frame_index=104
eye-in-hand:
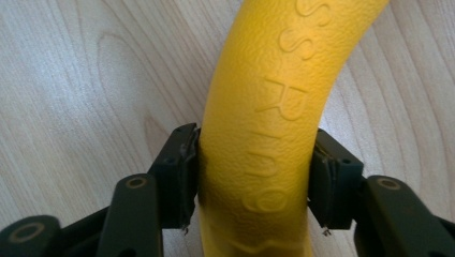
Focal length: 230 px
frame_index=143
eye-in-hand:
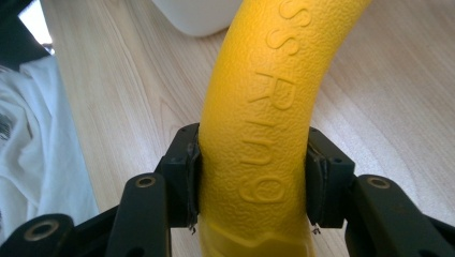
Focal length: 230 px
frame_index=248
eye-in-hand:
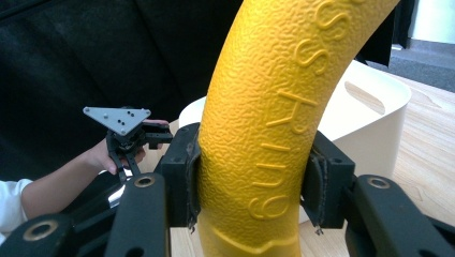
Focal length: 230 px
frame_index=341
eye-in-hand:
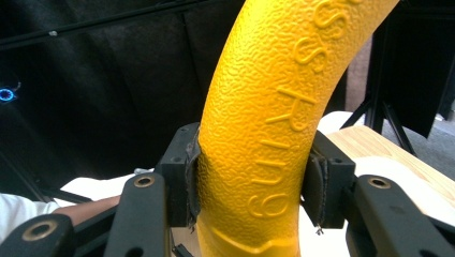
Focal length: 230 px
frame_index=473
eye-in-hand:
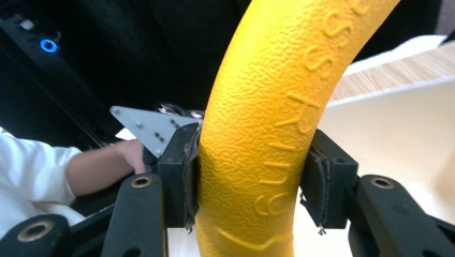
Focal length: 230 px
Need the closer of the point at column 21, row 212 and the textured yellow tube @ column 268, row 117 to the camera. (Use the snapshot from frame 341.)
textured yellow tube @ column 268, row 117
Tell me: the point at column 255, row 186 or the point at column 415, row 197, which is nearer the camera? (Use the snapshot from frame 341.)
point at column 255, row 186
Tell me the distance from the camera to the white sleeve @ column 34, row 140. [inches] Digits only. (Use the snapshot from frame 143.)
12.3
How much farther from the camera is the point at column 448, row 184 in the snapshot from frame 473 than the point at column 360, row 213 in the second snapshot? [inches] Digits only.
6.9
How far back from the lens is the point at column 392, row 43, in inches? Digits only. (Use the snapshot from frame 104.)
4.1
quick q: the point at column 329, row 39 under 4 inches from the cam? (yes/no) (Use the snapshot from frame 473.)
yes
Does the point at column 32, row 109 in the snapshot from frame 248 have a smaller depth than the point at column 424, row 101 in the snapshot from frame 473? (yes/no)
no
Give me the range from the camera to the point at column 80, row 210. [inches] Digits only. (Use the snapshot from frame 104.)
4.5
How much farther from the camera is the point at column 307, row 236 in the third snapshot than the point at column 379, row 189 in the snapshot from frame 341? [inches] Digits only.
9.3
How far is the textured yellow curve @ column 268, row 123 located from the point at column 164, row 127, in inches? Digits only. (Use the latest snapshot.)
7.6
